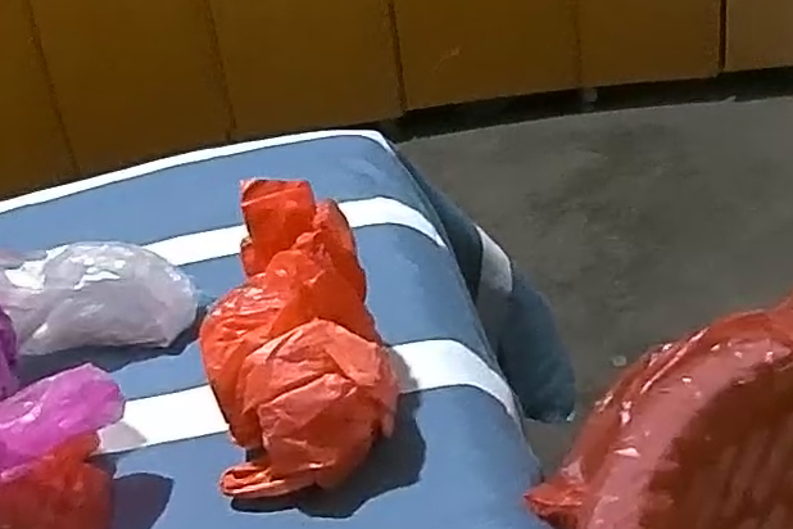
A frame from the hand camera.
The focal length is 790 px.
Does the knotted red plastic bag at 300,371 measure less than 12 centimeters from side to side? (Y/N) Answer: Y.
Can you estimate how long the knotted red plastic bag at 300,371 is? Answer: Roughly 0.100 meters.
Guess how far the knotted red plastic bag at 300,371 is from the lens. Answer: That's 0.230 meters.
